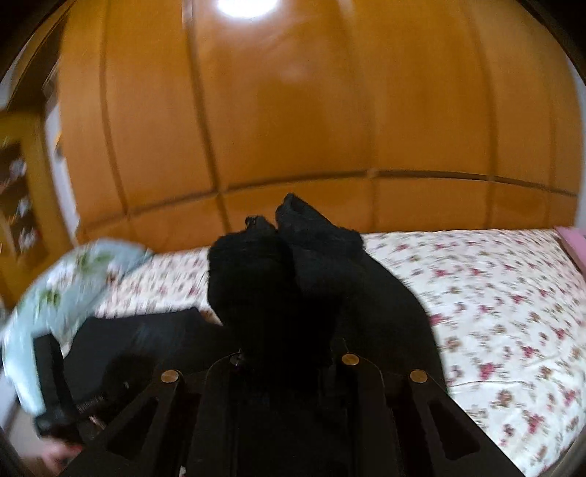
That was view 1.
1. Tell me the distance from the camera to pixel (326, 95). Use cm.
The distance from the camera to pixel (326, 95) is 41.2 cm.
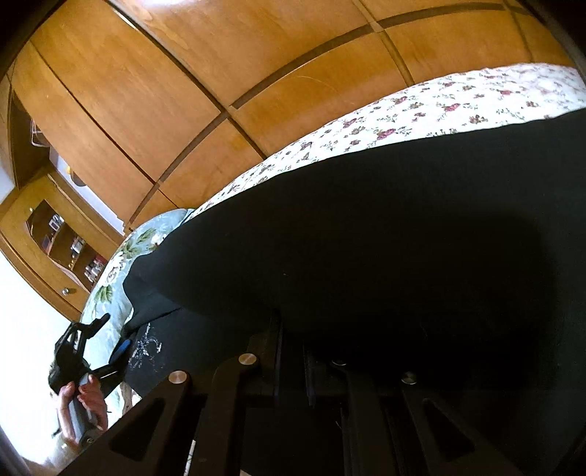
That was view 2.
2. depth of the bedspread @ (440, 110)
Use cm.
The distance between the camera and the bedspread @ (440, 110) comes out to 19.3 cm.
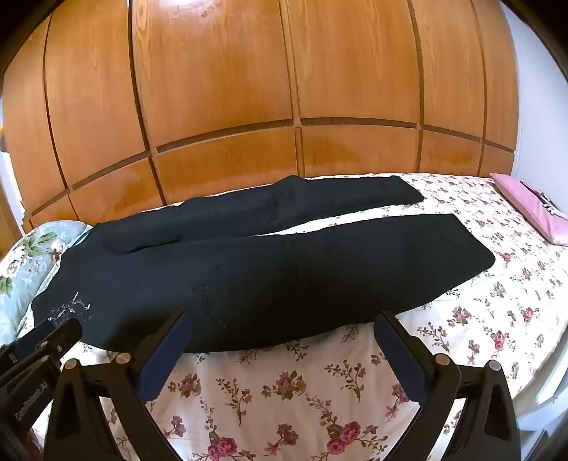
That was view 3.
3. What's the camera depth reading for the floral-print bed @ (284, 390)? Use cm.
The distance between the camera and the floral-print bed @ (284, 390) comes out to 15.6 cm.
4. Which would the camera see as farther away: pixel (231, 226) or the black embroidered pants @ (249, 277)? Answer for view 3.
Between pixel (231, 226) and the black embroidered pants @ (249, 277), the object deeper in the scene is pixel (231, 226).
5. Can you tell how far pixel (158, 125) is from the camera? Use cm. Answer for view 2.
Along the camera's viewing axis, pixel (158, 125) is 46.6 cm out.
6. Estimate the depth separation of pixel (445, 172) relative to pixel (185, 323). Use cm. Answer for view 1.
From the camera, pixel (445, 172) is more distant than pixel (185, 323) by 13.3 cm.
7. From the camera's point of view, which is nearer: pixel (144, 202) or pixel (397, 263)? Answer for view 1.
Of pixel (397, 263) and pixel (144, 202), the one nearer the lens is pixel (397, 263).
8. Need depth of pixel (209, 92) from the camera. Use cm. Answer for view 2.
Pixel (209, 92) has a depth from the camera of 39.9 cm.
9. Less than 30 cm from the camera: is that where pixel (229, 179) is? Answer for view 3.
No
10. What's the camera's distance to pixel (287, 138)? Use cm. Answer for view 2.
Pixel (287, 138) has a depth from the camera of 47.4 cm.
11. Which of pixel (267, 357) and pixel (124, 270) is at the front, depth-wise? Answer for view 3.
Between pixel (267, 357) and pixel (124, 270), the one closer to the camera is pixel (267, 357).
